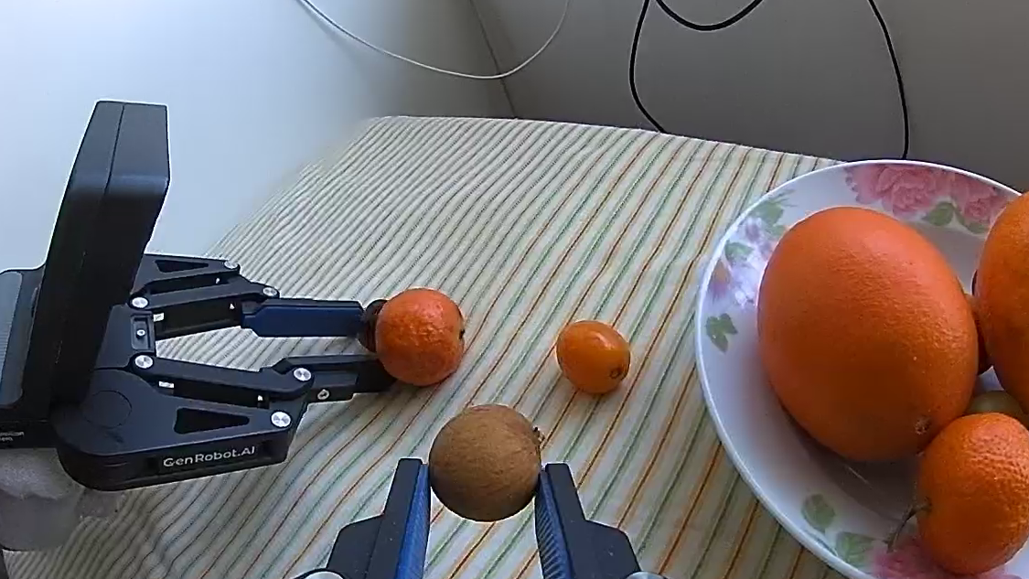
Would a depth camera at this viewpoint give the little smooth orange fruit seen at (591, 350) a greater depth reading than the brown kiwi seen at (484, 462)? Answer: yes
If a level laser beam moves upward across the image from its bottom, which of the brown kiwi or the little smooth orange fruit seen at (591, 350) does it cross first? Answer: the brown kiwi
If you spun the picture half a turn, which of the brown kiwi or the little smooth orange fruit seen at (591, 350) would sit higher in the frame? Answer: the brown kiwi
